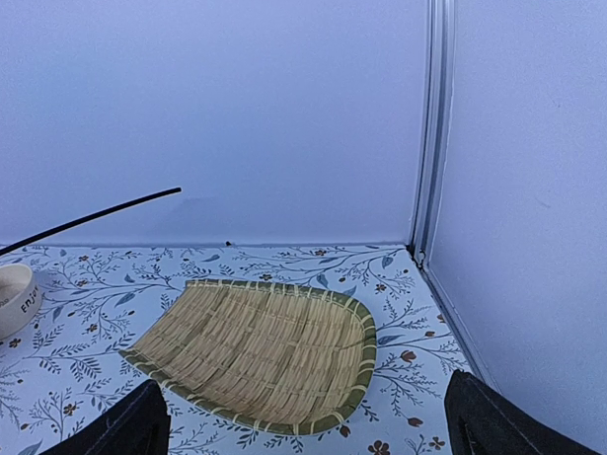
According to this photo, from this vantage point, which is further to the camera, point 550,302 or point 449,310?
point 449,310

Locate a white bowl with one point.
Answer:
[6, 299]

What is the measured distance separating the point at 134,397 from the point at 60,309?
0.367 meters

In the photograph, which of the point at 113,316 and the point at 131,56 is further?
the point at 131,56

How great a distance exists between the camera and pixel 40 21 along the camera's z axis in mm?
354

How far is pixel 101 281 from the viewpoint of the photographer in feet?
1.303

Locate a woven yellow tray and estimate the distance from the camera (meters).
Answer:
(263, 353), 0.291 meters

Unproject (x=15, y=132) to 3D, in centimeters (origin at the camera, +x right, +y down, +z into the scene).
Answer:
(-50.4, -16.6, 42.3)

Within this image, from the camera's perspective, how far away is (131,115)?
1.411 feet

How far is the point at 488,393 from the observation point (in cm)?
7.4

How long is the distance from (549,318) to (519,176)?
0.434ft

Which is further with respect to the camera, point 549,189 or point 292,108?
point 292,108

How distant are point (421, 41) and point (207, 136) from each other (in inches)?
12.95

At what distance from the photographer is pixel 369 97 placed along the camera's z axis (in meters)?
0.433

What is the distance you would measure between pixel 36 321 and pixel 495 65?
1.982 feet

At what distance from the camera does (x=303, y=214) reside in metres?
0.499

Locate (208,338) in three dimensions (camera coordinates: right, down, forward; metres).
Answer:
(-0.089, 0.104, 0.297)

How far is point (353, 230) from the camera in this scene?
51.1cm

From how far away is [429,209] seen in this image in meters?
0.482
